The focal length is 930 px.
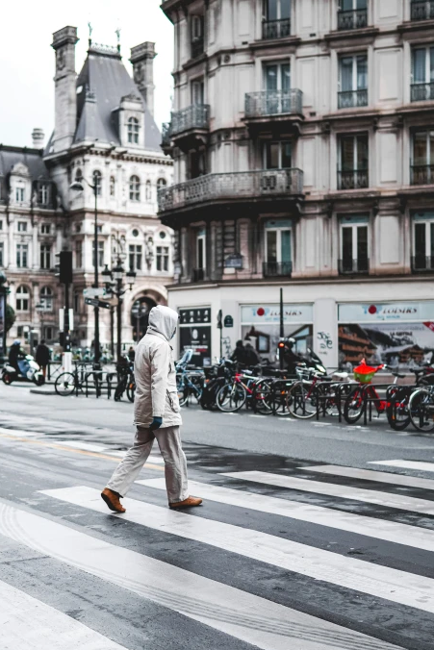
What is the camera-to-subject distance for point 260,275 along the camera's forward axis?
33.7m

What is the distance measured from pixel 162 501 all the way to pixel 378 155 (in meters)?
25.5

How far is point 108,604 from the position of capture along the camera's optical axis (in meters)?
5.05

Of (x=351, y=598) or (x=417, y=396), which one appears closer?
(x=351, y=598)

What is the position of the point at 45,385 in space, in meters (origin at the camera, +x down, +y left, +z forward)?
(2.22, 6.33, 34.18)

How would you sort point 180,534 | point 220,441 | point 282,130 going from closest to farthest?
point 180,534 → point 220,441 → point 282,130

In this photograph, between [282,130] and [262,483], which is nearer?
[262,483]

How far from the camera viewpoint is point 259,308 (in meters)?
33.6

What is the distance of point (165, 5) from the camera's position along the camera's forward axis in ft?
123

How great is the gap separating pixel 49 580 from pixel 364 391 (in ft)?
40.9

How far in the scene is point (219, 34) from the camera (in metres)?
34.4

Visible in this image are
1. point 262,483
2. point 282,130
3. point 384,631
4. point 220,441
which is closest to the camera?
point 384,631

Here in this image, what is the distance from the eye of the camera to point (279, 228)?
3358 cm

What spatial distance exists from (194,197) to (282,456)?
2385 centimetres

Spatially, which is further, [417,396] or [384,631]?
[417,396]

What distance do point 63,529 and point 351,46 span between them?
28.4 m

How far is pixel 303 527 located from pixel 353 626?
7.78 ft

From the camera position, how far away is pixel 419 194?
103 feet

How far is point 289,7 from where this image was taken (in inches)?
1328

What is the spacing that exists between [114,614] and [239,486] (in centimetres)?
441

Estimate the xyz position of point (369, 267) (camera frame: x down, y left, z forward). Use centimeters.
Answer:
(-199, -530, 3232)

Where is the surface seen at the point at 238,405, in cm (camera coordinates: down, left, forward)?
(179, -47, 2064)

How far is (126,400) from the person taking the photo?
982 inches
